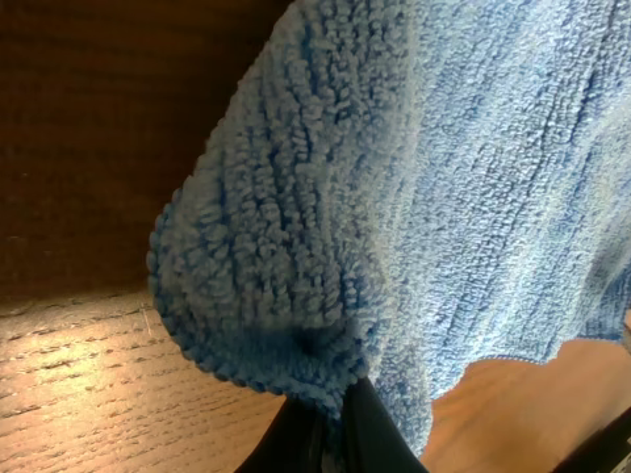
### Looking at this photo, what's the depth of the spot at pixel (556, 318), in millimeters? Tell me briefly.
From the viewpoint of this photo, the spot at pixel (556, 318) is 200 mm away.

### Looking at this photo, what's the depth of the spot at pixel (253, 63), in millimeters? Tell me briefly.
From the viewpoint of this photo, the spot at pixel (253, 63) is 85 mm away.

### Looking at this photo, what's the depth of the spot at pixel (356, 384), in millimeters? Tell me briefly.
From the viewpoint of this photo, the spot at pixel (356, 384) is 82 mm away.

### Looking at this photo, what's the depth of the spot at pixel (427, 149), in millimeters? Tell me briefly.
From the viewpoint of this photo, the spot at pixel (427, 149) is 116 mm away.

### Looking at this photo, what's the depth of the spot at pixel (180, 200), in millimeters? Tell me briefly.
From the viewpoint of this photo, the spot at pixel (180, 200) is 77 mm away.

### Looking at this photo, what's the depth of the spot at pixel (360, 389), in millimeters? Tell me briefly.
From the viewpoint of this photo, the spot at pixel (360, 389) is 79 mm away.

